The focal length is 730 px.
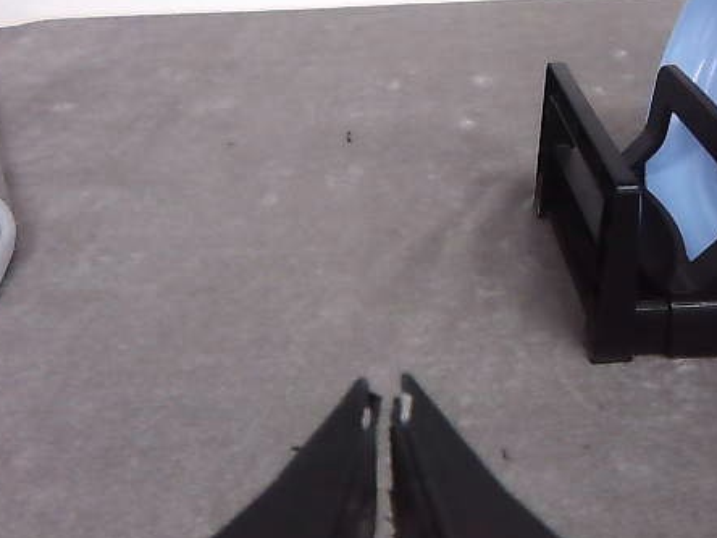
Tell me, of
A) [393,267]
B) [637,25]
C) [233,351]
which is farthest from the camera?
[637,25]

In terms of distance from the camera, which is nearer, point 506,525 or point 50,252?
point 506,525

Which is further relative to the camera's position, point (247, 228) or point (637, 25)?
point (637, 25)

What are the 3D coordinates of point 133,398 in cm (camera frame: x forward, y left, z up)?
(29.4, 8.8, -5.0)

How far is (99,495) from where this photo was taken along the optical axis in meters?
0.26

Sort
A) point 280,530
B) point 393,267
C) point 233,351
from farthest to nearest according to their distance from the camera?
point 393,267 → point 233,351 → point 280,530

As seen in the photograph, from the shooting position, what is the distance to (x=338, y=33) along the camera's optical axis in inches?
25.05

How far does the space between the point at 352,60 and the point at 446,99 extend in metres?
0.11

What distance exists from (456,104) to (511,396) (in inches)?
10.76

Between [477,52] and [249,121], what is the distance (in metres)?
0.20

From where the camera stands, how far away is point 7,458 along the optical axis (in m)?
0.28

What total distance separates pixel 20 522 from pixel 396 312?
6.30 inches

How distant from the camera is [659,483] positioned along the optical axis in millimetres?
244

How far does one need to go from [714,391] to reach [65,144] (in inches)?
16.07

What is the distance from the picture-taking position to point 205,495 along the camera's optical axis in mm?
255

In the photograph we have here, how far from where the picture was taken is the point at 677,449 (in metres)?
0.25

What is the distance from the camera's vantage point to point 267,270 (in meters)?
0.36

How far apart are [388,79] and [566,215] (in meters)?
0.25

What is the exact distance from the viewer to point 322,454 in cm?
9.8

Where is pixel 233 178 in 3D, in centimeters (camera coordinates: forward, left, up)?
(43.4, 7.4, 5.4)

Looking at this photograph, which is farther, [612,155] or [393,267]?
[393,267]

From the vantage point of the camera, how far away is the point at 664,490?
241 mm

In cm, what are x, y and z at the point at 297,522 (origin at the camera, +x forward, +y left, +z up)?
(8.3, 0.7, -2.8)
